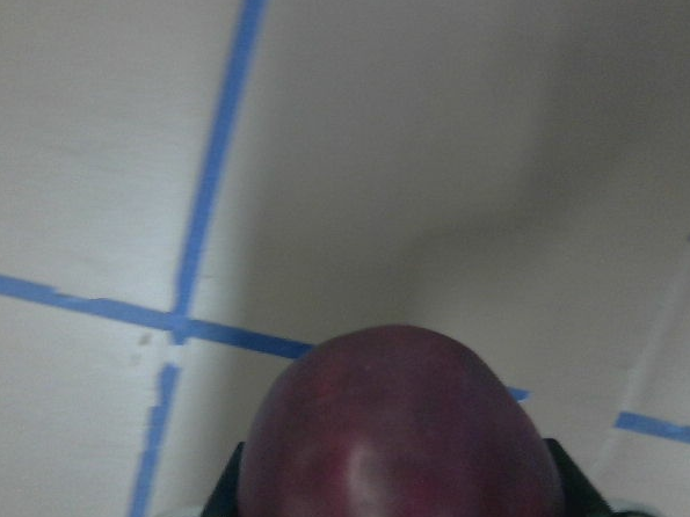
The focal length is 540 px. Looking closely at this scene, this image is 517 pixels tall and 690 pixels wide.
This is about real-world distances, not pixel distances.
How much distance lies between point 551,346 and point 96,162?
0.241 meters

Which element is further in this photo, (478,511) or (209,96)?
(209,96)

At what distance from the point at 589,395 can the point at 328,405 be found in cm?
19.1

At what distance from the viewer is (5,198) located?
258 mm

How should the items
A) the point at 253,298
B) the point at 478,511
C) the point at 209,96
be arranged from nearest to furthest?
1. the point at 478,511
2. the point at 209,96
3. the point at 253,298

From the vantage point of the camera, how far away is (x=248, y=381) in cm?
27.8

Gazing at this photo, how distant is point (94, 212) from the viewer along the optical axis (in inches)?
10.22

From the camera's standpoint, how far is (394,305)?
0.269 metres

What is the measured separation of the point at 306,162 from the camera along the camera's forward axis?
0.255 meters

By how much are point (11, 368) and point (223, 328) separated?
0.368ft

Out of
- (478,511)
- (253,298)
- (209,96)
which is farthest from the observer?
(253,298)

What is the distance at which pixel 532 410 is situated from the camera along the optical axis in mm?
282

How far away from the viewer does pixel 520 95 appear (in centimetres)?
24.8

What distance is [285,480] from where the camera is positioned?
0.138m

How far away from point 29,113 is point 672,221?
0.309m

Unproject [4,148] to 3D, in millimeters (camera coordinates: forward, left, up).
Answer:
(253, 159, 51)

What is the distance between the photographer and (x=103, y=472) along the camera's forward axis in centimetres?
29.0

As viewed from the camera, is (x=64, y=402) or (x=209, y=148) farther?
(x=64, y=402)

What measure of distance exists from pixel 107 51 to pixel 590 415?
29.8cm

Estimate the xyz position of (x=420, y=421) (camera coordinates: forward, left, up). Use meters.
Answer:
(0.141, -0.020, -0.043)

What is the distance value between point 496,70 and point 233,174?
0.131 meters

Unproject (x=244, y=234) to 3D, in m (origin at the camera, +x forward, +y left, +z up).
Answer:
(0.262, 0.049, 0.012)

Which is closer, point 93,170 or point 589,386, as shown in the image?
point 93,170
